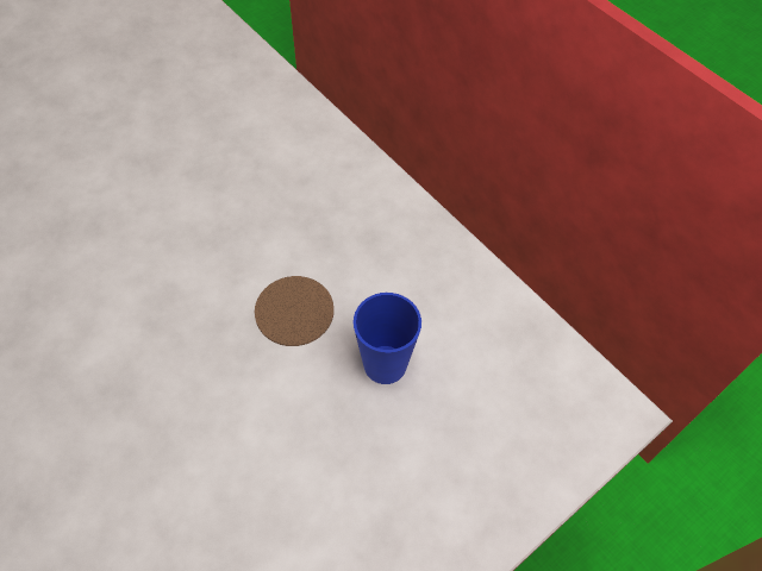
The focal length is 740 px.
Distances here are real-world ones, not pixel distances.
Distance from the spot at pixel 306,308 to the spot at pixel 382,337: 101 mm
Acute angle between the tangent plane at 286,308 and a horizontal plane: 0°
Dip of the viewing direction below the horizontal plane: 58°
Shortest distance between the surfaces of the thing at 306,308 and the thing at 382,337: 55 mm
